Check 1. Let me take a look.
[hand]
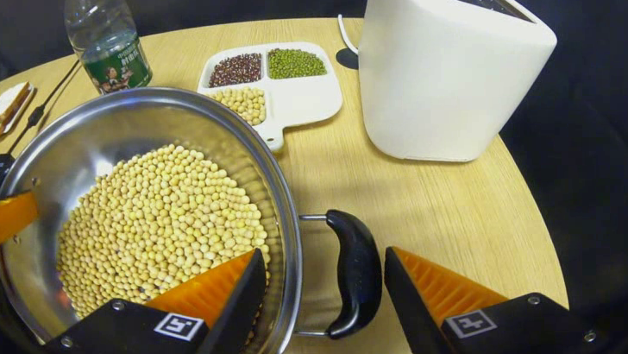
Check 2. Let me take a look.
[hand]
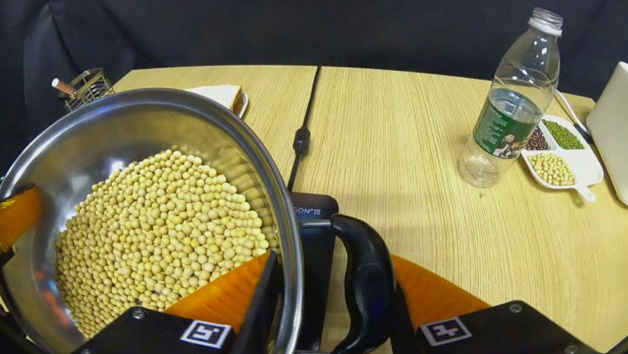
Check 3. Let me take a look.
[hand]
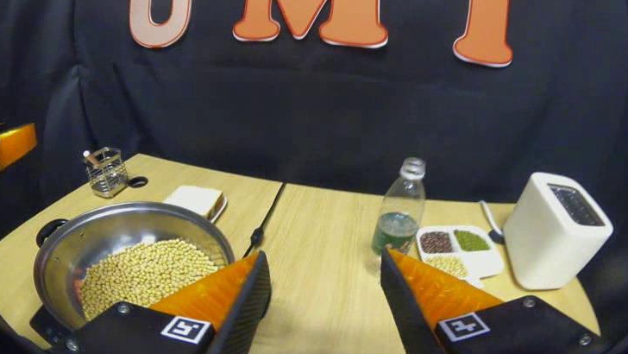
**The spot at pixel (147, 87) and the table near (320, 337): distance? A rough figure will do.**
81 cm

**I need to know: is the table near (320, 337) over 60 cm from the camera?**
no

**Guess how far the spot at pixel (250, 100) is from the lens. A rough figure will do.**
66 cm

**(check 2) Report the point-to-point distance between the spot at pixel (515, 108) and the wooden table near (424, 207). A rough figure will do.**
16 cm

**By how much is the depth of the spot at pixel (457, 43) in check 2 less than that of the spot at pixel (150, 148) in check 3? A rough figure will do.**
34 cm

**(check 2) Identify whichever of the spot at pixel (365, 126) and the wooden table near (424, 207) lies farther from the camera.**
the spot at pixel (365, 126)

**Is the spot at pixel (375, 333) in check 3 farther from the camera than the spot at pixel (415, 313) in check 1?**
yes

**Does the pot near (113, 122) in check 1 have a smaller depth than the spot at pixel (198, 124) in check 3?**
yes

